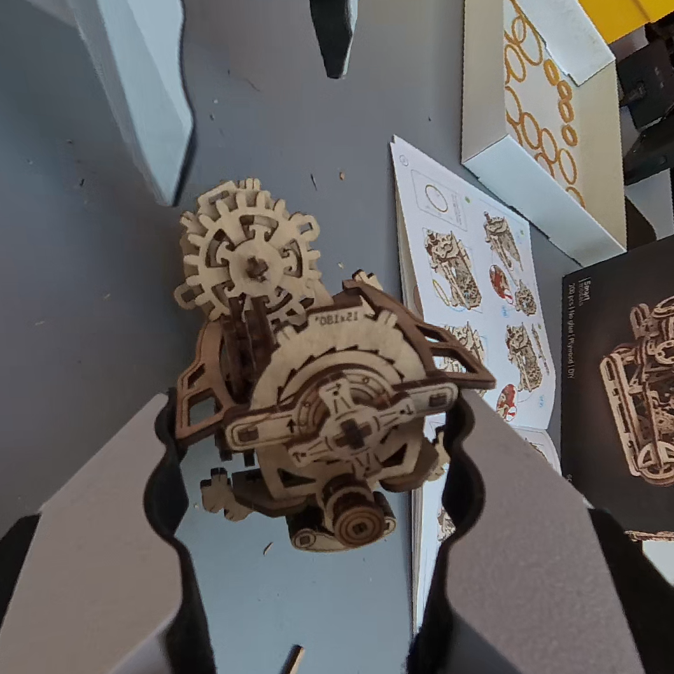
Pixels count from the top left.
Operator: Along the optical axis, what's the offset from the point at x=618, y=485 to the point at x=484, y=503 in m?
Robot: approximately -0.228 meters
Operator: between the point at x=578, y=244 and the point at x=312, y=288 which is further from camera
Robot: the point at x=578, y=244
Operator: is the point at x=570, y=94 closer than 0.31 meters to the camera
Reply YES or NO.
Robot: NO
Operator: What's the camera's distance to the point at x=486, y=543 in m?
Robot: approximately 0.079 meters
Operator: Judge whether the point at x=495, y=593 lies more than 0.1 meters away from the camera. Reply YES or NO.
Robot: NO
